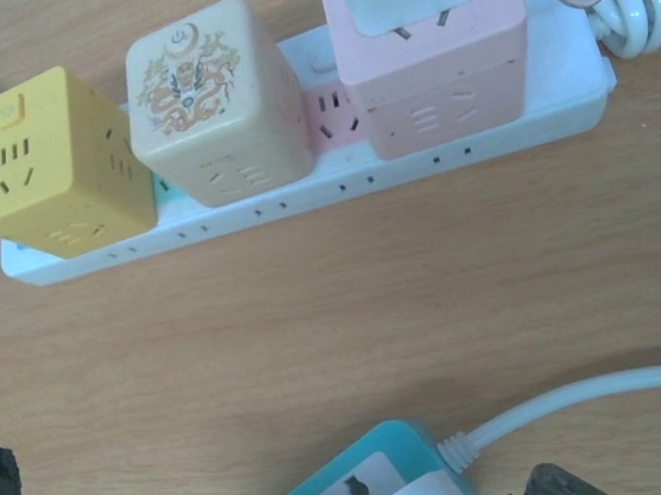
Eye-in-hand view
**For a loop over y counting up from 0 in top-left-origin pixel coordinates, which is reached first, the pink cube at (x=428, y=56) or the yellow cube at (x=51, y=165)?**
the pink cube

**From the camera's own point of view, is the yellow cube at (x=51, y=165) toward its left or right?**
left

**Suppose the cream cube at (x=211, y=99) and the teal strip at (x=385, y=449) swapped spots. In the image, which side of the teal strip at (x=385, y=449) would the cream cube at (x=211, y=99) then be on: right or left?**
right

**If a printed copy of the photo were rotated by 180 degrees twice, where would the cream cube at (x=211, y=99) be, left or right?**
left

**If this photo were turned upside down, which would then appear lower in it: the teal strip at (x=385, y=449) or the cream cube at (x=211, y=99)?**
the cream cube

**From the middle of the image, which direction, left or right, should a sideways sweep go so that it reaches the border having never met the white strip at (x=559, y=108)?**
left

